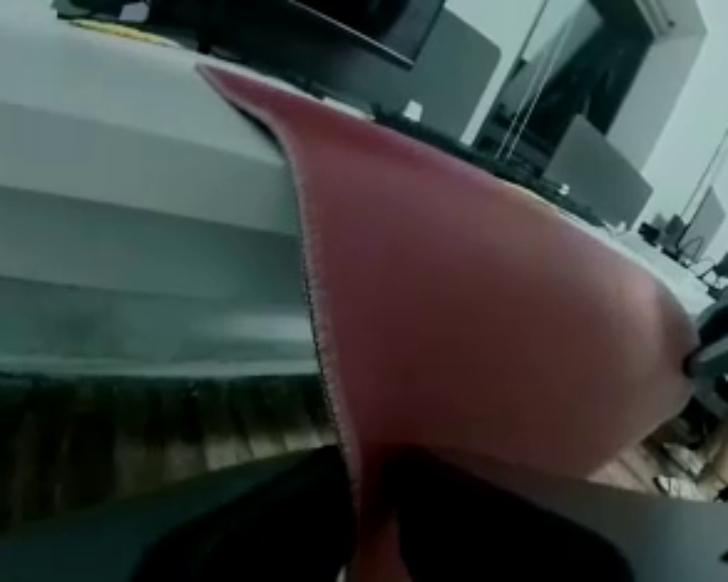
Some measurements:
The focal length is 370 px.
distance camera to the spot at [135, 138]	8.4 centimetres
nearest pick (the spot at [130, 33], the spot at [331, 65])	the spot at [130, 33]
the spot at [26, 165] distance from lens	7.4 centimetres
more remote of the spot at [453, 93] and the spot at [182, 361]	the spot at [182, 361]
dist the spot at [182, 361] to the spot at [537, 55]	150.3 centimetres
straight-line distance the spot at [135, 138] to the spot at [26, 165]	3.0 centimetres
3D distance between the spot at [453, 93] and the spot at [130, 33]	63.2 centimetres
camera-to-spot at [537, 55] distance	113.3 centimetres
